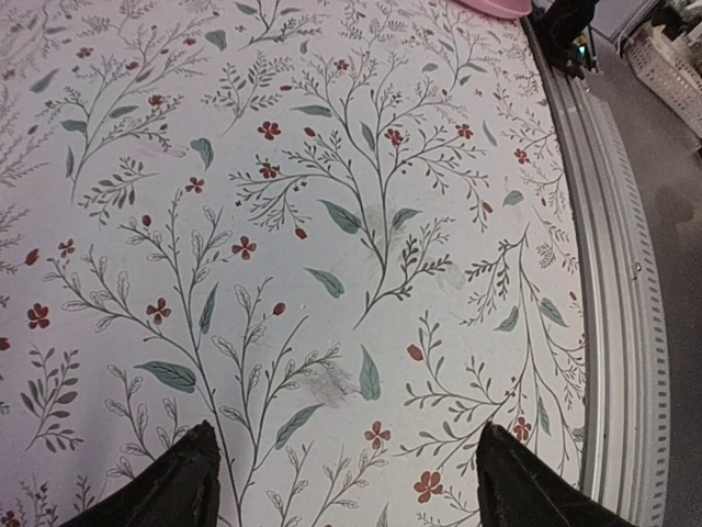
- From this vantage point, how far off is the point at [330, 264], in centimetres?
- approximately 22.6 cm
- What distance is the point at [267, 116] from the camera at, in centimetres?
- approximately 25.6 cm
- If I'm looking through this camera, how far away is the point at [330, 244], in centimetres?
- approximately 23.1 cm
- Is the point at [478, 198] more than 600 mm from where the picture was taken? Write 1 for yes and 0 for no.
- 0
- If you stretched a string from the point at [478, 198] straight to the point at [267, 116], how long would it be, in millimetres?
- approximately 172 mm
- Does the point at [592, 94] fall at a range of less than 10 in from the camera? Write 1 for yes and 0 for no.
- 0
